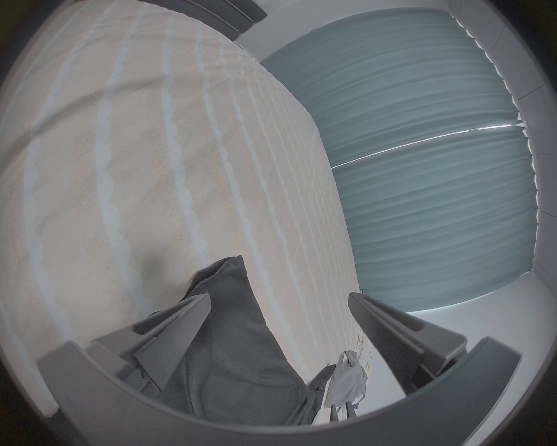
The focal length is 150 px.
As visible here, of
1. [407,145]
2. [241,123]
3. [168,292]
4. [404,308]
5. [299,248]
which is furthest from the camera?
[404,308]

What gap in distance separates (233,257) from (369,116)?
5.088 ft

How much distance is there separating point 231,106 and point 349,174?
1.285 m

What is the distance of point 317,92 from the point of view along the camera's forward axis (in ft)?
3.855

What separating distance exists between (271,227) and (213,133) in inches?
7.26

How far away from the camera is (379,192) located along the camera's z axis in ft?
3.857

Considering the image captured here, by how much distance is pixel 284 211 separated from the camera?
1.063ft

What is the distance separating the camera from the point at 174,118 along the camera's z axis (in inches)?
5.62

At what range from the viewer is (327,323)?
41.2 centimetres

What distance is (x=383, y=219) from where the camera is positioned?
1208mm

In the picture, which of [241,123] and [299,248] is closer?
[241,123]

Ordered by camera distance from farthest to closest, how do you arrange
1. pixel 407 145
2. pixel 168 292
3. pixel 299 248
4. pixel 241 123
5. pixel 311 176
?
pixel 407 145
pixel 311 176
pixel 299 248
pixel 241 123
pixel 168 292

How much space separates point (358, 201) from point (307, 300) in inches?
48.43

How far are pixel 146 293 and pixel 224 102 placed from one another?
312mm

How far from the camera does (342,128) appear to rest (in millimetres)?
1174

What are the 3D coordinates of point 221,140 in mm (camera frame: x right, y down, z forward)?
(-87, -128, 208)

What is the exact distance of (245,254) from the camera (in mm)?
208

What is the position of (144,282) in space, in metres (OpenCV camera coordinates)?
(-0.116, 0.051, 0.099)

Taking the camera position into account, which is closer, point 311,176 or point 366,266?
point 311,176

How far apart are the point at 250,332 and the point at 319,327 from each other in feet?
0.957

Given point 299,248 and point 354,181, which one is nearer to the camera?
point 299,248

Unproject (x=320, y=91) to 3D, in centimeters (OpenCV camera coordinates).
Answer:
(41.3, -129.5, 116.2)

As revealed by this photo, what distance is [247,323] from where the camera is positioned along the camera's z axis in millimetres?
169
